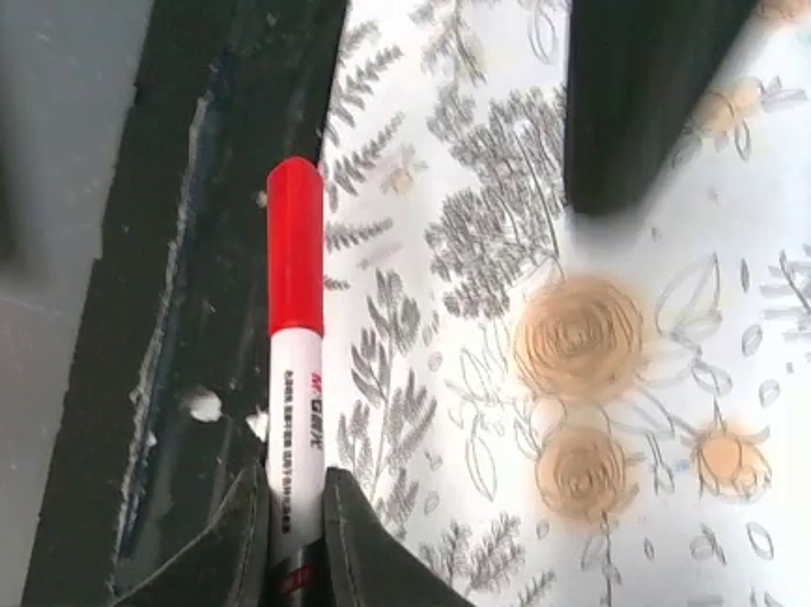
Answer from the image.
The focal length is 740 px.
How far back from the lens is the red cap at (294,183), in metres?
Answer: Depth: 0.155m.
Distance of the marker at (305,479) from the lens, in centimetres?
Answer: I'd estimate 12.9cm.
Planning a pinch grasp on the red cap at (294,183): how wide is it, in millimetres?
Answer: Approximately 11mm.
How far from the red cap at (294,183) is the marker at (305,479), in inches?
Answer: About 2.5in, straight-line.
